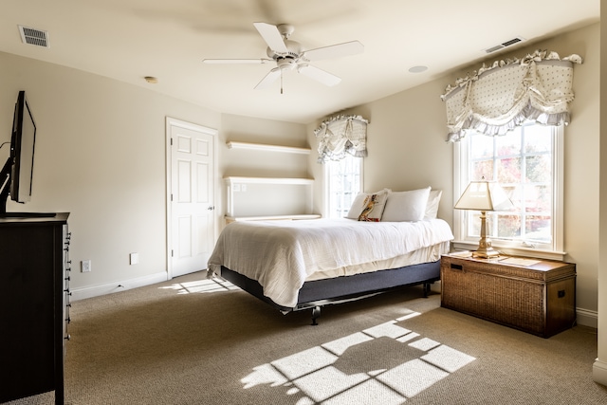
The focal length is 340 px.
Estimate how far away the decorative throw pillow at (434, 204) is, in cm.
389.5
